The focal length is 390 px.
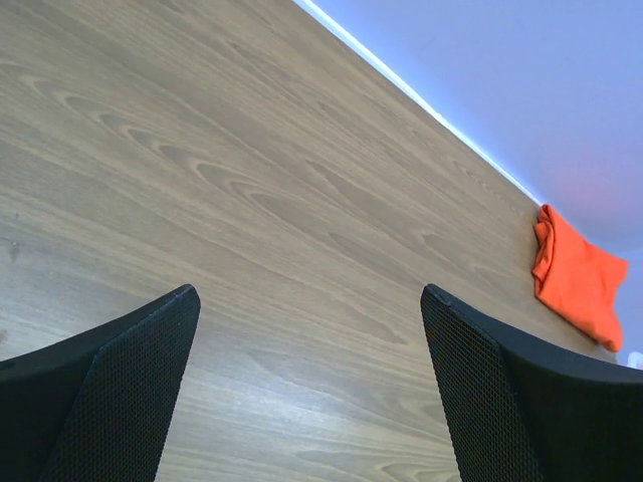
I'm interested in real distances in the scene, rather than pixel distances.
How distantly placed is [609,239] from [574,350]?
0.322m

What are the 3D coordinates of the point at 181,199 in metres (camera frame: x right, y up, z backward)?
(-0.124, 0.040, -0.341)

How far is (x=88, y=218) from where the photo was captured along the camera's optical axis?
11.55 inches

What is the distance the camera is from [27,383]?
0.065 m

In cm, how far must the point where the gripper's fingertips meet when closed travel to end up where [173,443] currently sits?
20.4

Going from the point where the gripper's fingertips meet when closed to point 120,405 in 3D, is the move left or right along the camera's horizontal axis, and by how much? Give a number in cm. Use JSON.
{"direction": "left", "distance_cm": 4.3}

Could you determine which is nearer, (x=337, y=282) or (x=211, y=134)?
(x=211, y=134)

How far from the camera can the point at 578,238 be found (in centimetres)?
74.2

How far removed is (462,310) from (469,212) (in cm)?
53.4

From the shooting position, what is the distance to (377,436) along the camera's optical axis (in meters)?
0.380

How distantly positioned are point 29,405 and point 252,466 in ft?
0.916

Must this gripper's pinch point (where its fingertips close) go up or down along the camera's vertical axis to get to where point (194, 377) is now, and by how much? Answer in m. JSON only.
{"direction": "down", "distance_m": 0.082}

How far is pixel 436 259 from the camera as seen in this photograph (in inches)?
20.63

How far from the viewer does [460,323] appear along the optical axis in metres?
0.109

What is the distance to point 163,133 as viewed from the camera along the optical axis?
352mm

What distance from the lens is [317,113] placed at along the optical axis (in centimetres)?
47.9

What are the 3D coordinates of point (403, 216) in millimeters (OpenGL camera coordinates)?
(103, 38, -512)

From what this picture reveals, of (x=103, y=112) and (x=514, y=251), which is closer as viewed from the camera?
(x=103, y=112)

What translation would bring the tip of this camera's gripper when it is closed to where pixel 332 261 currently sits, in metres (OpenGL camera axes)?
(0.015, 0.002, -0.268)

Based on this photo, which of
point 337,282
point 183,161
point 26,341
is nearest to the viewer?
point 26,341

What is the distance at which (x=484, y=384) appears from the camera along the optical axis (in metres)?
0.093

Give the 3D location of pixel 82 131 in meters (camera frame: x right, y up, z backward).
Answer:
(-0.193, 0.092, -0.311)

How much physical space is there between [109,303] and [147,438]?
0.205 m

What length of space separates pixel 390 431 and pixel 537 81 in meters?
0.534

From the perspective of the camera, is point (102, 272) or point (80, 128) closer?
point (102, 272)

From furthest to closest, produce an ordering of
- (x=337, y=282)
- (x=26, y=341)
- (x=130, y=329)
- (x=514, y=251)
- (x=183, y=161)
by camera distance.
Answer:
(x=514, y=251)
(x=337, y=282)
(x=183, y=161)
(x=26, y=341)
(x=130, y=329)

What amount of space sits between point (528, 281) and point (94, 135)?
642 millimetres
